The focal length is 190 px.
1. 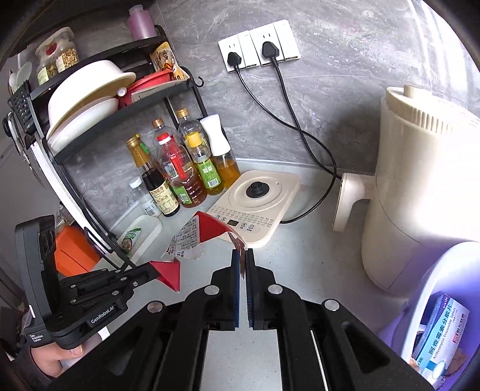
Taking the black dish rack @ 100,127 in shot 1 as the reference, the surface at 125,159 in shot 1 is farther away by 21.8 cm.
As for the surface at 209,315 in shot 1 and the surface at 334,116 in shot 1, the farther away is the surface at 334,116 in shot 1.
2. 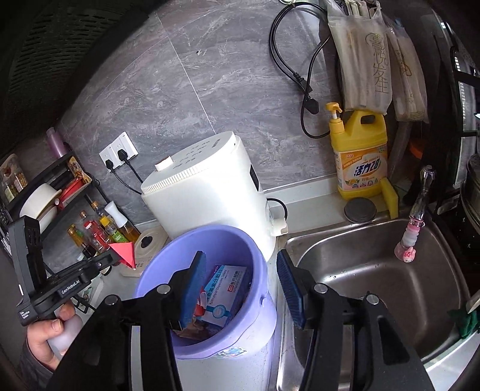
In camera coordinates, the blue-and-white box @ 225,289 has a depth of 26.1 cm.
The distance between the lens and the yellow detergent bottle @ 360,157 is 33.4 cm.
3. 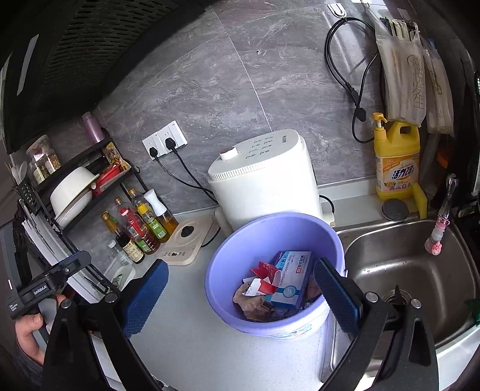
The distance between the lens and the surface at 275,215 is 31.1 cm.
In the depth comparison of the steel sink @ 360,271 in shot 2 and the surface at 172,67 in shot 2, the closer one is the surface at 172,67 in shot 2.
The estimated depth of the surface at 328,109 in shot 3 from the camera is 38.6 cm.
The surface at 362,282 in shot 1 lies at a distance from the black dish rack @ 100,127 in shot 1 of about 54.4 cm.
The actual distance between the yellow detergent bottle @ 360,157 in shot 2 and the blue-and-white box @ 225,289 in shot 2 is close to 37.9 cm.
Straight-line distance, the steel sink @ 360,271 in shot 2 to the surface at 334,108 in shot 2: 40.9 cm.
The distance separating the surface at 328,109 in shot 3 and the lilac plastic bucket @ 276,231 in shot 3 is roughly 34.1 cm.
